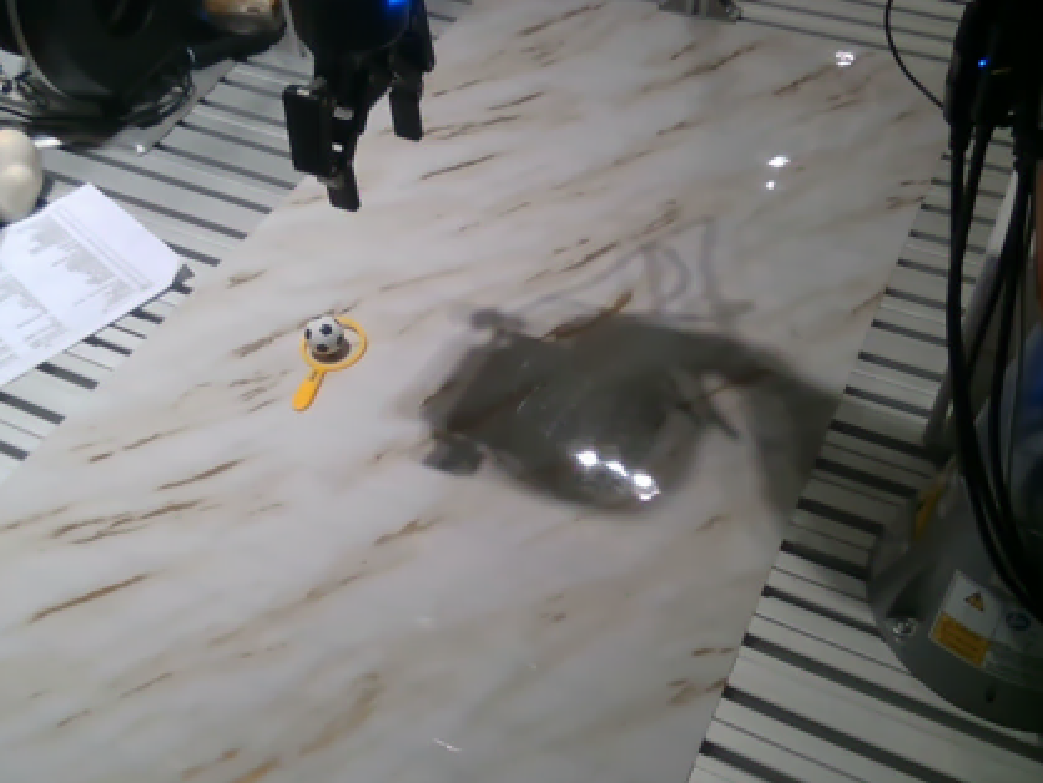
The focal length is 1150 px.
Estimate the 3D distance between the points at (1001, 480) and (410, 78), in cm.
47.4
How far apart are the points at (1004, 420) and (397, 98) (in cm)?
47.3
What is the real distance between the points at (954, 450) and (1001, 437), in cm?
3.9
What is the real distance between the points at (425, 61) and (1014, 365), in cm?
45.3
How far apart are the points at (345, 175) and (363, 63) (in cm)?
7.6
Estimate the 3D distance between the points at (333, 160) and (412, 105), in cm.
10.9
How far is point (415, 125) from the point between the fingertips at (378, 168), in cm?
4.5
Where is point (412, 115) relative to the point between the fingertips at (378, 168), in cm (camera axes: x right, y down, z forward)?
2.5, -4.0, 0.8
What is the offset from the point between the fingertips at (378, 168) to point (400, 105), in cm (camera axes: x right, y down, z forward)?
1.6, -4.7, 0.6
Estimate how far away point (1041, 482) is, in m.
0.668
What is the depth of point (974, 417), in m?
0.710
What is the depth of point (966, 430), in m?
0.714
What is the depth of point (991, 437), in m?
0.693
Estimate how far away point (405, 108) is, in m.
0.846
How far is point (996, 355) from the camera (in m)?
0.714
